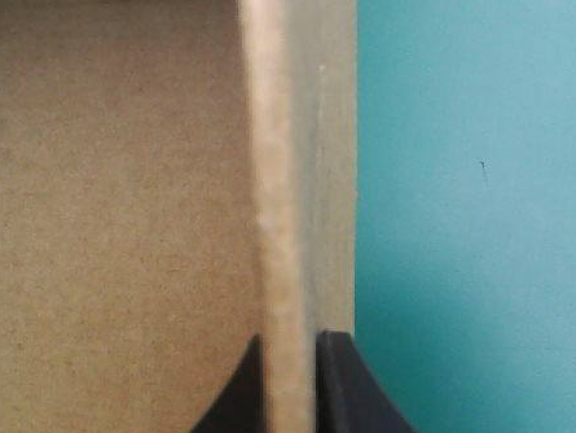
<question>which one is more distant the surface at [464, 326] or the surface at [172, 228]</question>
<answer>The surface at [464, 326] is deeper.</answer>
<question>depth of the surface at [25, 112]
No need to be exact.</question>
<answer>Looks like 6 inches.</answer>
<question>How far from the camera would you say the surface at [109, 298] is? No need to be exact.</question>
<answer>7 inches or so.</answer>
